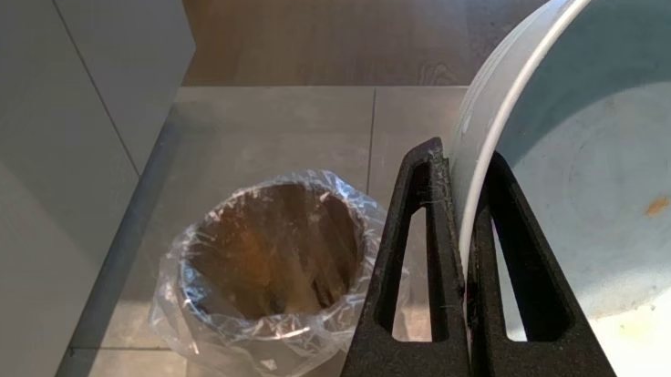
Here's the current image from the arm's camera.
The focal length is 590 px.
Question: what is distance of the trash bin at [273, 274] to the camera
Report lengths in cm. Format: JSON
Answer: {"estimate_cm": 72.7}

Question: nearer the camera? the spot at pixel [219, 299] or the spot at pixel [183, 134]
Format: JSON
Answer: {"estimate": "spot at pixel [219, 299]"}

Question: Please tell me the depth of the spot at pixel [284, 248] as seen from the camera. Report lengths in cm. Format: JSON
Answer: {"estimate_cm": 71.8}

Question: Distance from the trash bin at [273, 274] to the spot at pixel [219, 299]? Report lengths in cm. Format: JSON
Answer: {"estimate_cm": 10.4}

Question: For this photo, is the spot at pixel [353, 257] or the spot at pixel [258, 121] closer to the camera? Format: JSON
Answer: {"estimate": "spot at pixel [353, 257]"}

